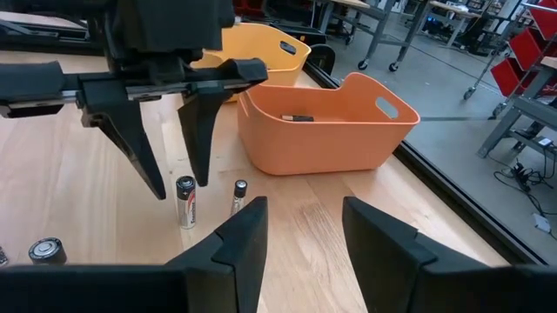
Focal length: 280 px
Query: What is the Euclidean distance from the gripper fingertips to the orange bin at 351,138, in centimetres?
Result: about 19.4 centimetres
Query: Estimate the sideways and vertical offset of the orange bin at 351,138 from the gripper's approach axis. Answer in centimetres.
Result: 6.1 centimetres right; 2.7 centimetres down
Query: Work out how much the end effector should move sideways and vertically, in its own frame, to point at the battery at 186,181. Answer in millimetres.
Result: 81 millimetres left; 35 millimetres down
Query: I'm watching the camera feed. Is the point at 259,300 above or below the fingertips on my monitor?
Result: below
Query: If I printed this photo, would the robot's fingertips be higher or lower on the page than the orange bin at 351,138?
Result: lower
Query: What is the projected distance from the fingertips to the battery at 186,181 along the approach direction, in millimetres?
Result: about 97 millimetres
